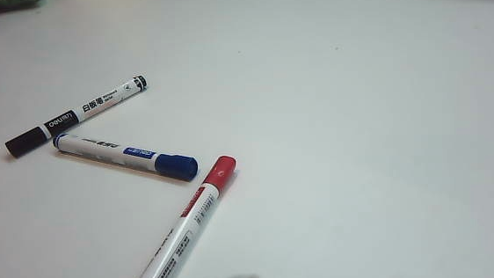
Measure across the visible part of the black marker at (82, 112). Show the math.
True span ~ 14.4 cm
Edges: (8, 151), (145, 81)
Span in the image = sqrt((145 - 8)**2 + (151 - 81)**2) = 154 px
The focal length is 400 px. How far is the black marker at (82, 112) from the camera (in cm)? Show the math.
Depth = focal length * true span / span in the image = 400 * 14.4 / 154 = 37.4 cm
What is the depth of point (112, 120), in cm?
39.6
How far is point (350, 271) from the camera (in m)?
0.23
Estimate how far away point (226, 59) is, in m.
0.47
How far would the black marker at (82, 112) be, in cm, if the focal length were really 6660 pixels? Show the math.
Depth = focal length * true span / span in the image = 6660 * 14.4 / 154 = 622.8 cm
